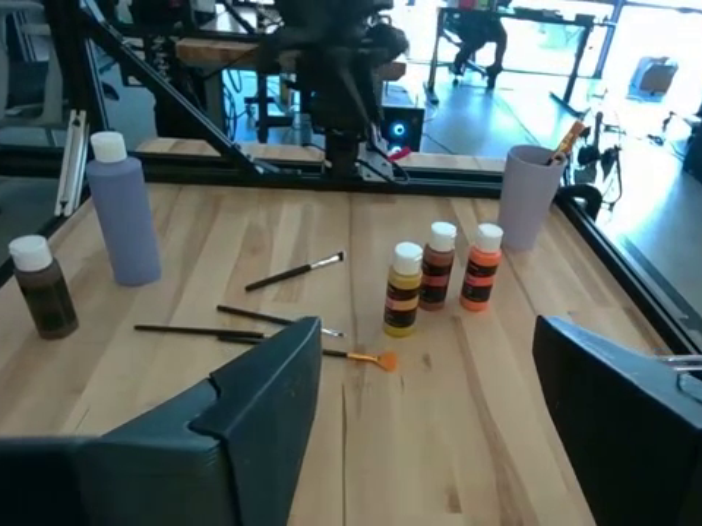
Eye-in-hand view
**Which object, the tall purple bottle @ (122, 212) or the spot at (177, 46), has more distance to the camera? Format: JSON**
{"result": "spot at (177, 46)"}

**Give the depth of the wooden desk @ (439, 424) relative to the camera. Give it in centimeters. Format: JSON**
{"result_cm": 40.6}

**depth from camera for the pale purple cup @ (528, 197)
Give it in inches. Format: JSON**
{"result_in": 23.7}

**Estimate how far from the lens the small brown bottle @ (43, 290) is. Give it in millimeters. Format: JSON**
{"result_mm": 446}

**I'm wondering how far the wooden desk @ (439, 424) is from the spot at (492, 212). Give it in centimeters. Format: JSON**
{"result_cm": 42.8}

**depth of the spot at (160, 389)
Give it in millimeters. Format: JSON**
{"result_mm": 429}

